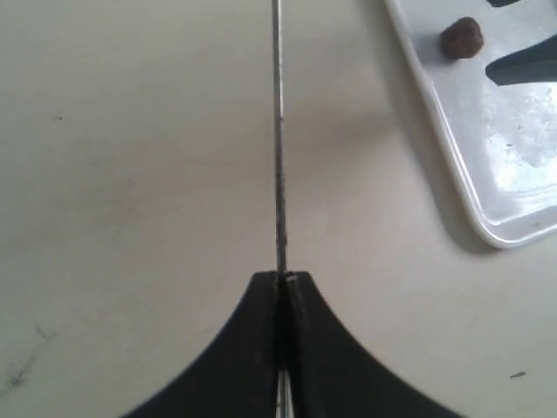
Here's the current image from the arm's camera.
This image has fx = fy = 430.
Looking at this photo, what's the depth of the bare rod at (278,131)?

~0.261 m

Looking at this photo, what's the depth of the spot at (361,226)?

~0.267 m

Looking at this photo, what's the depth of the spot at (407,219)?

~0.279 m

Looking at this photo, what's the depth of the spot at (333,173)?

~0.269 m

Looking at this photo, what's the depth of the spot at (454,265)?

~0.282 m

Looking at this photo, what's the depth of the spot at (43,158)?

~0.221 m

